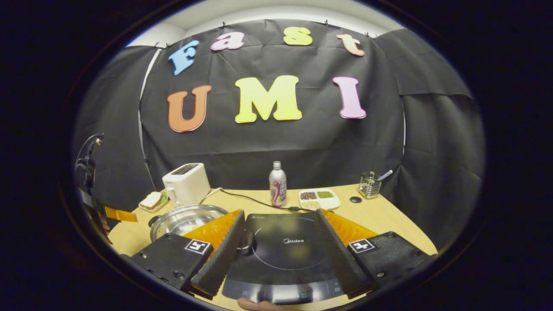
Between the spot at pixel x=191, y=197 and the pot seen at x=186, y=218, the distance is 5 in.
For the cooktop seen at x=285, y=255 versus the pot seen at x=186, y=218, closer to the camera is the cooktop.
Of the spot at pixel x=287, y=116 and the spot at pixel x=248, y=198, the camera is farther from the spot at pixel x=287, y=116.
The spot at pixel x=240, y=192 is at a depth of 26 in.
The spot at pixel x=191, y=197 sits 18 in from the camera.
